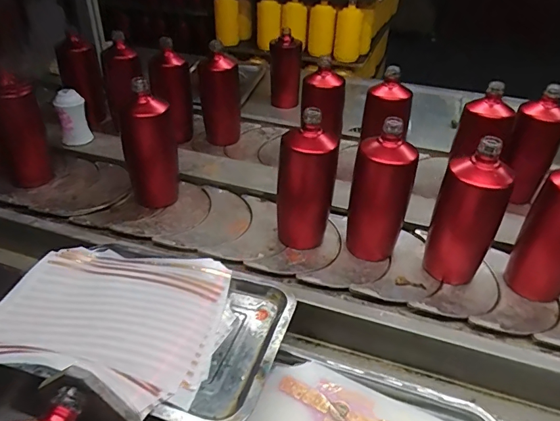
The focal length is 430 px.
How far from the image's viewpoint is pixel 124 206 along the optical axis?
74.0 cm

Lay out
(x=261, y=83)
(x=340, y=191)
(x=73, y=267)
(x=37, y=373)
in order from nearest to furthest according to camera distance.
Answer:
(x=37, y=373) → (x=73, y=267) → (x=340, y=191) → (x=261, y=83)

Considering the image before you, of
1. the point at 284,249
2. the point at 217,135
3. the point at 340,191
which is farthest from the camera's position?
the point at 217,135

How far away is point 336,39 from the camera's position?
1499 mm

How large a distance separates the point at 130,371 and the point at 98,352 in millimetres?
49

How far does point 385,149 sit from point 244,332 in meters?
0.294

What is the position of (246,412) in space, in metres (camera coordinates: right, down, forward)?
(-0.030, 0.184, 0.389)

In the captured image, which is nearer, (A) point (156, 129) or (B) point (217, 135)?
(A) point (156, 129)

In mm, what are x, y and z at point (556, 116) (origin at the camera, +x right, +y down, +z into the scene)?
(453, -155, 699)

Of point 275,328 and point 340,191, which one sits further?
point 340,191

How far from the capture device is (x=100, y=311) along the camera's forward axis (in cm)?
49.9

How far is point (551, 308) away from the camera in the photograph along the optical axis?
1.876ft

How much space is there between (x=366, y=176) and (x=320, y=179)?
63 millimetres

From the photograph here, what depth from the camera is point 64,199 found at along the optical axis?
0.748 m

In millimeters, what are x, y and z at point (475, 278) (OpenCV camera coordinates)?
(279, 97, 608)

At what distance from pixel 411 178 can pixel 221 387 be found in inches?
14.04

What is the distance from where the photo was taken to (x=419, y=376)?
1.758ft

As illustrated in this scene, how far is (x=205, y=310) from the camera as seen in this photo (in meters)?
0.501

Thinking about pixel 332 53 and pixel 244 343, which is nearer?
pixel 244 343

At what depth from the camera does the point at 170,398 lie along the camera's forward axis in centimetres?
40.5

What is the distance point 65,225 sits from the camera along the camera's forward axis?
2.188 ft

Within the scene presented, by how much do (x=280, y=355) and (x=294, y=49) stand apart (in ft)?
2.833

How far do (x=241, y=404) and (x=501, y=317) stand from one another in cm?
36.0
